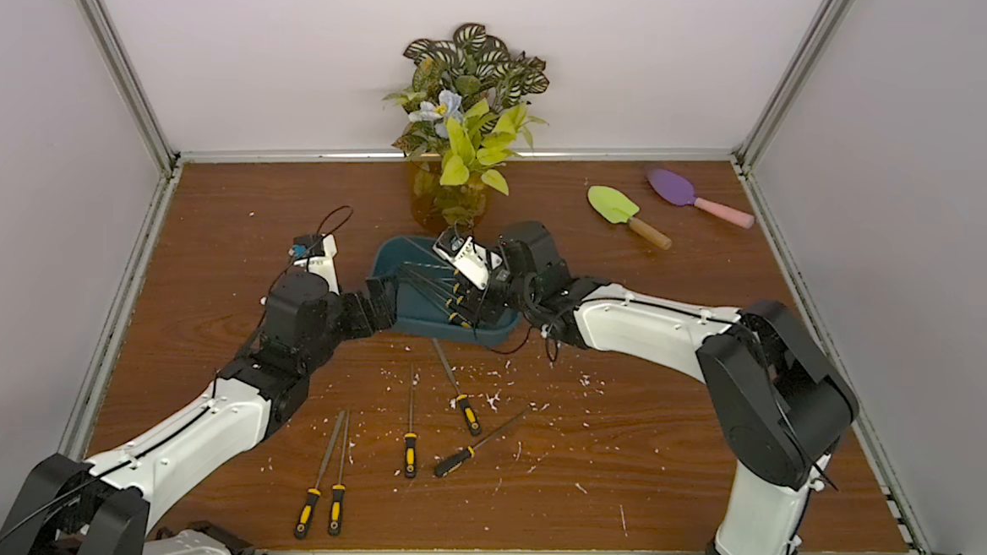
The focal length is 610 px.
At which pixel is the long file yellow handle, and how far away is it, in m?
(306, 522), 0.800 m
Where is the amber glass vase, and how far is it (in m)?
(452, 208), 1.114 m
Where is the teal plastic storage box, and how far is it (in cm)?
(422, 283), 104.2 cm
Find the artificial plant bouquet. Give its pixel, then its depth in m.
(468, 95), 1.058 m
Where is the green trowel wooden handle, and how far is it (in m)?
(612, 203), 1.166 m
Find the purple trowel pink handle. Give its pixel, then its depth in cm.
(666, 183), 118.9 cm
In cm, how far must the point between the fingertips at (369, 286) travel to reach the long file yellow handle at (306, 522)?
31.7
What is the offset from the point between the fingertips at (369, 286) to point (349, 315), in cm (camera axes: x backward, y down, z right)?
9.8, 2.5, -1.7
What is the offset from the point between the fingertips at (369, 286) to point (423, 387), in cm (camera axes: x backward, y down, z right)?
-5.8, 16.0, 7.7
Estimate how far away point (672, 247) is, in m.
1.070
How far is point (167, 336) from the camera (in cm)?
99.8
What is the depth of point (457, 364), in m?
0.953
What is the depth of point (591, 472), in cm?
85.2
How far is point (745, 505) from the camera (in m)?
0.591
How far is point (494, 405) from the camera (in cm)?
91.1
